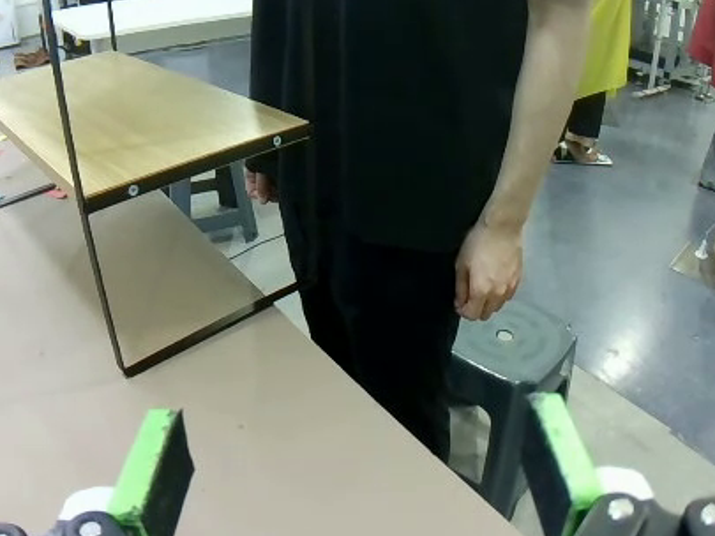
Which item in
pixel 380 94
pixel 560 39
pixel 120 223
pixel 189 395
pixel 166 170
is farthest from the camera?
pixel 120 223

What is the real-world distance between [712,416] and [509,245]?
129.4 cm

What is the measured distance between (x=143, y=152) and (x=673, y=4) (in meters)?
4.794

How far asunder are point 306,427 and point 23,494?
21.0 centimetres

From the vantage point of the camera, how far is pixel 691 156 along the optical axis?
3.163 metres

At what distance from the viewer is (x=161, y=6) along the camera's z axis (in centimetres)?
201.5

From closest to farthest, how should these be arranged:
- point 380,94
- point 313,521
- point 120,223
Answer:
point 313,521, point 380,94, point 120,223

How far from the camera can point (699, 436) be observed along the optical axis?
1.490 metres

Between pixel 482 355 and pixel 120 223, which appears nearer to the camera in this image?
pixel 120 223

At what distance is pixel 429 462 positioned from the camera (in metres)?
0.428

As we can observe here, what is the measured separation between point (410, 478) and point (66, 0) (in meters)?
5.590

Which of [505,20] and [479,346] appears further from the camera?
[479,346]

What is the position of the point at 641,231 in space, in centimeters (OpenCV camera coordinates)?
(116.7, -13.7, 243.7)

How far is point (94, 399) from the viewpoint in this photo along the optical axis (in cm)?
46.4

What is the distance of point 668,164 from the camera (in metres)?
3.056

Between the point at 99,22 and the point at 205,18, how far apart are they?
35.1cm

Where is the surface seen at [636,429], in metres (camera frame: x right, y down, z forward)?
(0.733, 0.429, 1.532)

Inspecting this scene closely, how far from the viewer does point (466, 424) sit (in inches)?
54.42

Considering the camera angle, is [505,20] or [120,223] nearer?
[505,20]

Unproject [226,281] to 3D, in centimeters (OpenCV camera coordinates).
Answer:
(-12.6, 1.3, 60.9)

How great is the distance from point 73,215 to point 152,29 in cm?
118.6

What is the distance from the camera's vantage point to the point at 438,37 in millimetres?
569

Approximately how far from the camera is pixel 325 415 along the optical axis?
0.465 m
